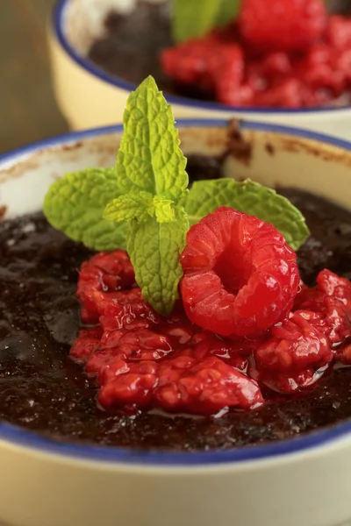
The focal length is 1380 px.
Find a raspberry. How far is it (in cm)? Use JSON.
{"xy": [237, 274], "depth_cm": 21.5}
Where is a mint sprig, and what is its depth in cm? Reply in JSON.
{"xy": [154, 201], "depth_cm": 22.0}
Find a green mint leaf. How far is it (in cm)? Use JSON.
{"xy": [247, 204], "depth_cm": 23.4}
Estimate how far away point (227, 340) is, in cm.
21.1
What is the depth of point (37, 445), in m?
0.184
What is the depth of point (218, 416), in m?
0.197
